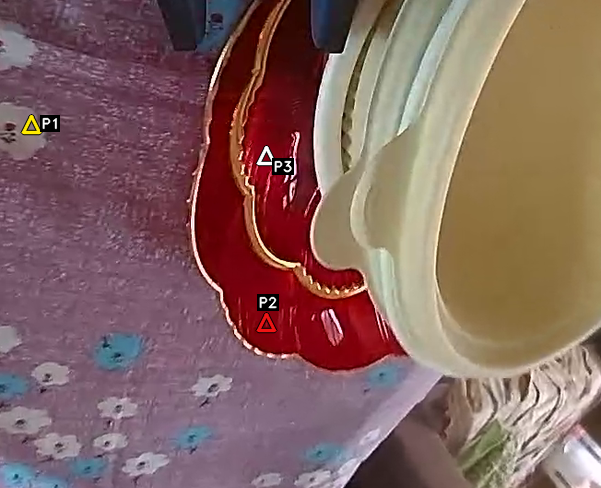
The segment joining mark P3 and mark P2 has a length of 0.06m.
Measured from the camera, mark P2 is 0.18m away.
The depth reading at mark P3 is 0.15m.
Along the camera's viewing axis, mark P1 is 0.16m out.
